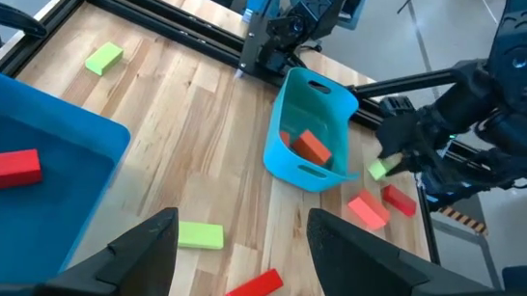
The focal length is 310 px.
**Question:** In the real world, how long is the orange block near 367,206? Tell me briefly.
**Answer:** 63 mm end to end.

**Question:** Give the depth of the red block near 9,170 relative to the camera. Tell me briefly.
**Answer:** Estimated at 339 mm.

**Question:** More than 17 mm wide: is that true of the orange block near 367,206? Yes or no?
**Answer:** Yes.

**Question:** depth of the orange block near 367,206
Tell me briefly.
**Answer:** 515 mm or so.

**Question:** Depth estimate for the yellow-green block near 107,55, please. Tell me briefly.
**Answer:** Approximately 498 mm.

